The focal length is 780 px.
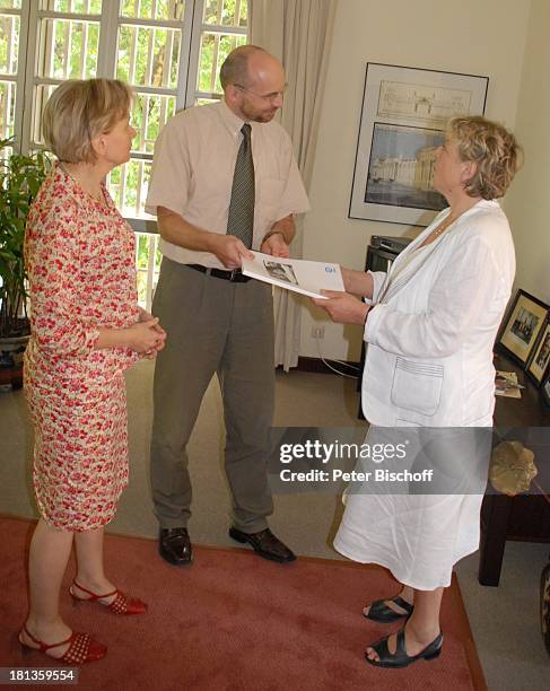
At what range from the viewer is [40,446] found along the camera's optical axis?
6.66 ft

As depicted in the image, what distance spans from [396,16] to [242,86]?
3044 millimetres

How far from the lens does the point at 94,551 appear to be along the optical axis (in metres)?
2.32

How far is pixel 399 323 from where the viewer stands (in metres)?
2.04

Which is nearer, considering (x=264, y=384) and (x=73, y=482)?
(x=73, y=482)

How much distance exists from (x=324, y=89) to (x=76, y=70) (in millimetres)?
1801

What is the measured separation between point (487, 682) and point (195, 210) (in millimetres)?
1725

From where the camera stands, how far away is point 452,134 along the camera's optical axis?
202 centimetres

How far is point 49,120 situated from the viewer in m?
1.88

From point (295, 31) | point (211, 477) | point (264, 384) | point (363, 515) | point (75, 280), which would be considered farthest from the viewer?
point (295, 31)

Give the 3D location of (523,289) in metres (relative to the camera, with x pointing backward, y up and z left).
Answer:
(-4.16, 0.30, -1.33)

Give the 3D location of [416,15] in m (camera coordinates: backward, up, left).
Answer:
(-5.09, 2.16, -0.92)

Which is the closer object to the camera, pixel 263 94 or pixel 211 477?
pixel 263 94

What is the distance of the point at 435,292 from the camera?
1.98 meters

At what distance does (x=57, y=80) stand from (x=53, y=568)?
14.4 ft

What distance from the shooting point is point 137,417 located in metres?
4.27

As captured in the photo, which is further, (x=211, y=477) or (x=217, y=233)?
(x=211, y=477)

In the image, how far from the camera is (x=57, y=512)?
2.02 m

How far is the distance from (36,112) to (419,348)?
456 cm

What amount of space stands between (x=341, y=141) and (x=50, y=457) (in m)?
3.86

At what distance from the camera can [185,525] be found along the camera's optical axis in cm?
282

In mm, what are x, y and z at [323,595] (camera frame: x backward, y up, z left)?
(-2645, -850, -165)

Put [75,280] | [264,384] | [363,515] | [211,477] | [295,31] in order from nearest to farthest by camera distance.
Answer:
[75,280]
[363,515]
[264,384]
[211,477]
[295,31]
